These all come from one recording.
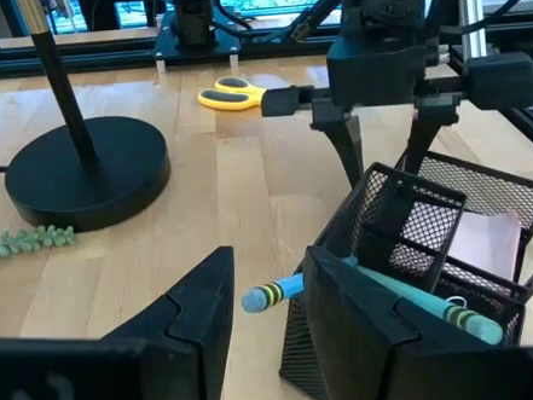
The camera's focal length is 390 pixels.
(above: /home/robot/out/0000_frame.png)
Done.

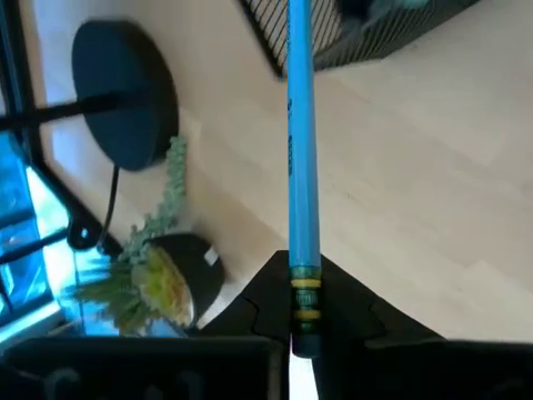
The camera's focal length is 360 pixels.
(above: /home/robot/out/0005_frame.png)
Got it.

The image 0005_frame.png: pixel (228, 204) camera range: 346mm
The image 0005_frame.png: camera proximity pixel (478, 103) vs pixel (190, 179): Pixel (478, 103)
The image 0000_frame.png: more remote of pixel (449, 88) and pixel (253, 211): Pixel (253, 211)
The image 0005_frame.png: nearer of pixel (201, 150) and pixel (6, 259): Pixel (201, 150)
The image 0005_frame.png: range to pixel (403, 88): 205mm
